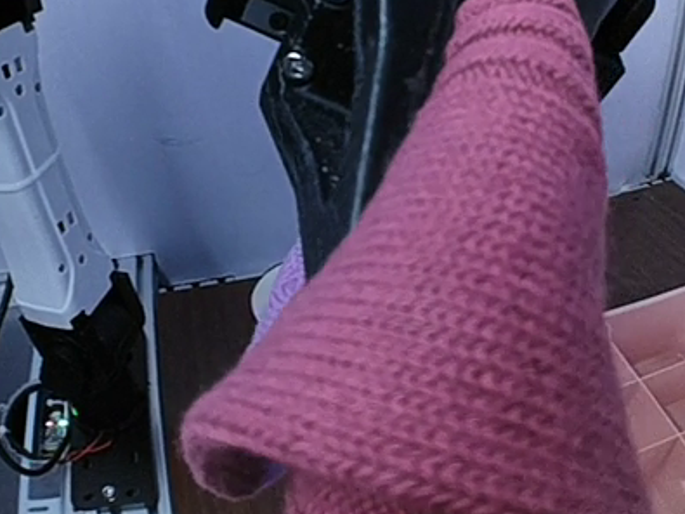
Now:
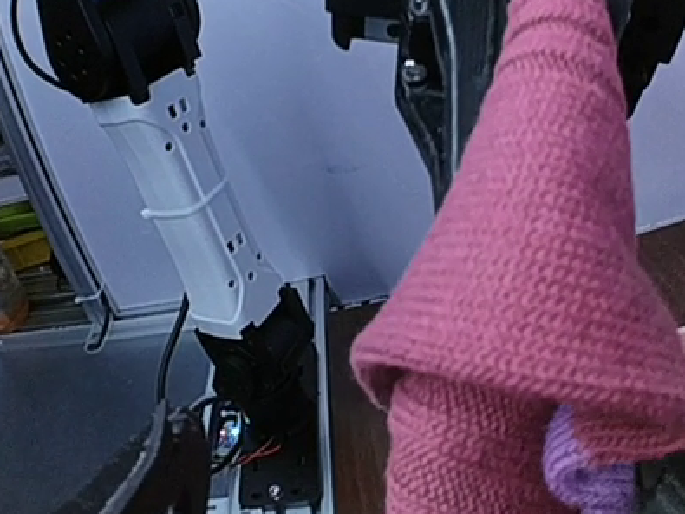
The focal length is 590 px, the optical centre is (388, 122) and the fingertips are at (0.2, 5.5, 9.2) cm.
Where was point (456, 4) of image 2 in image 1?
out of view
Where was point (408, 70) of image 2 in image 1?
[291, 64]
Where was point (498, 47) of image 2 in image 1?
[442, 49]
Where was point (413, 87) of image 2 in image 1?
[293, 85]
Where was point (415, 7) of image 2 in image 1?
out of view
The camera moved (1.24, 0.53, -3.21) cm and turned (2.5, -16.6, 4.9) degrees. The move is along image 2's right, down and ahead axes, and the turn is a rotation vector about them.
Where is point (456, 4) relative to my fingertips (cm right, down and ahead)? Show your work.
In image 1: out of view, so can't triangulate
Depth ≈ 11.3 cm
Right of the camera = (x - centre x) × depth / focal length = (456 - 388) × 11.3 / 590 = 1.3 cm
Down from the camera = (y - centre y) × depth / focal length = (4 - 122) × 11.3 / 590 = -2.3 cm
Offset = (right, down, depth) - fingertips = (1.3, -2.3, 11.3) - (0.2, 5.5, 9.2) = (1.1, -7.8, 2.1) cm
Would the fingertips close on that exact spot? no
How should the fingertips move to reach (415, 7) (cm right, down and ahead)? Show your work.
In image 1: out of view, so can't triangulate
Depth ≈ 14.7 cm
Right of the camera = (x - centre x) × depth / focal length = (415 - 388) × 14.7 / 590 = 0.7 cm
Down from the camera = (y - centre y) × depth / focal length = (7 - 122) × 14.7 / 590 = -2.9 cm
Offset = (right, down, depth) - fingertips = (0.7, -2.9, 14.7) - (0.2, 5.5, 9.2) = (0.5, -8.4, 5.5) cm
Would the fingertips close on that exact spot? no
